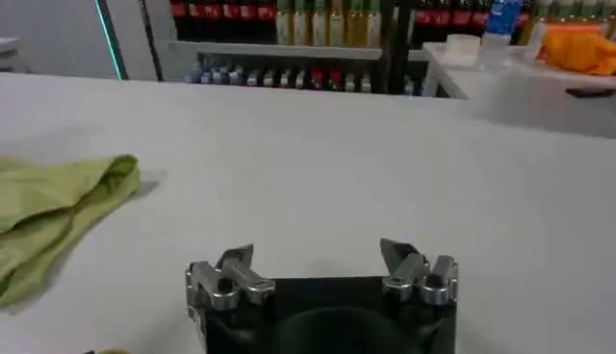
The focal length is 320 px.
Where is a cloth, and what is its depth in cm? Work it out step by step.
Location: (580, 52)
Endpoints: (579, 71), (580, 32)
Size in pixels = sqrt((580 - 579)^2 + (71 - 32)^2) = 39 px
True size: about 10.0 cm
Distance = focal length * true size / size in pixels = 320 * 10.0 / 39 = 82.1 cm
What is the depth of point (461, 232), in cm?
32.3
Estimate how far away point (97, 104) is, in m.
0.589
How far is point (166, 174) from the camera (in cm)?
40.1
